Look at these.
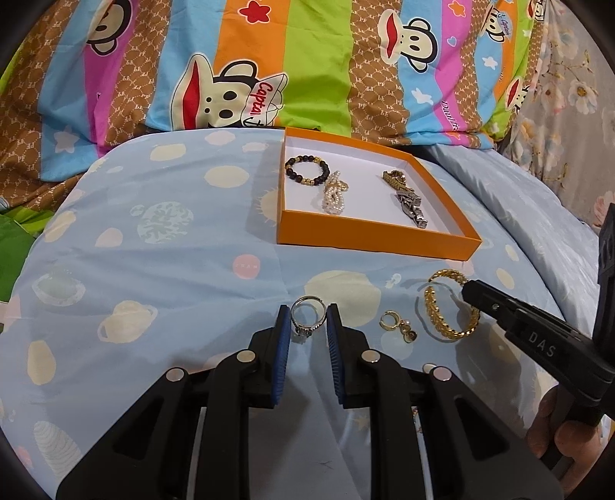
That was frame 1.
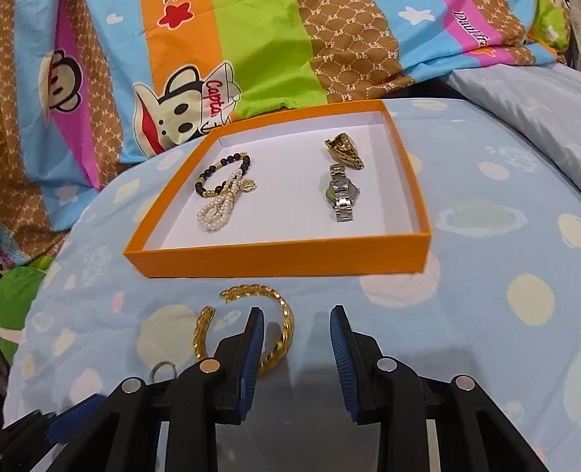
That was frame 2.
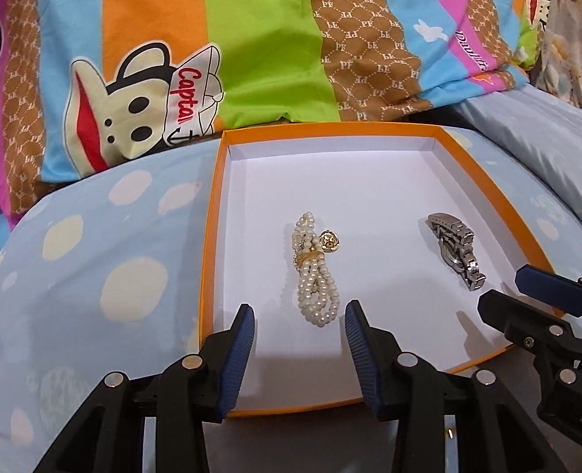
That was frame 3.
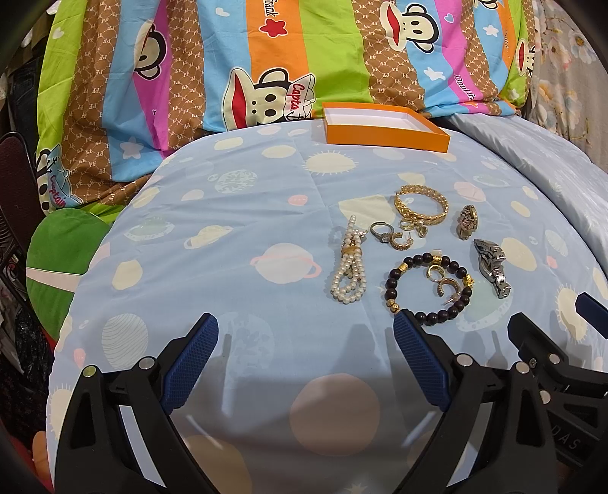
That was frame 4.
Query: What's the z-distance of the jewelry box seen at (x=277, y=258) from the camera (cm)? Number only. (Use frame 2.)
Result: 14.8
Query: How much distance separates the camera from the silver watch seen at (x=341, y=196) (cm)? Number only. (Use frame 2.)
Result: 18.8
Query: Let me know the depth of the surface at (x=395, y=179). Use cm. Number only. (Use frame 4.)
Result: 25.1
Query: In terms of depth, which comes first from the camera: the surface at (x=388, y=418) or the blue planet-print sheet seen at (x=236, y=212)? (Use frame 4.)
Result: surface at (x=388, y=418)
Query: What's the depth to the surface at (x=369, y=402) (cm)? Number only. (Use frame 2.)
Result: 6.1
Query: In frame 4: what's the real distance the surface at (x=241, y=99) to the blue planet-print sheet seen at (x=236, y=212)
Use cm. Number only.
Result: 35.9
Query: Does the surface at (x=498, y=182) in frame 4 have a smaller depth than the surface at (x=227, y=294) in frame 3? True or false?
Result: false
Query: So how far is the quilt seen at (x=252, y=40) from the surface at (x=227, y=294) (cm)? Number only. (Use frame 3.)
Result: 29.7
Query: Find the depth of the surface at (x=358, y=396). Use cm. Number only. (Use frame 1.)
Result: 6.7
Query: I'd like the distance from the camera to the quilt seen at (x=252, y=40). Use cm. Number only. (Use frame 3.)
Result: 26.9
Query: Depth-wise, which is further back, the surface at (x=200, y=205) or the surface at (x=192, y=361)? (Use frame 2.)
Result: surface at (x=200, y=205)
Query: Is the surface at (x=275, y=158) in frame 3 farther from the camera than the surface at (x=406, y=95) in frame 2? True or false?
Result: false
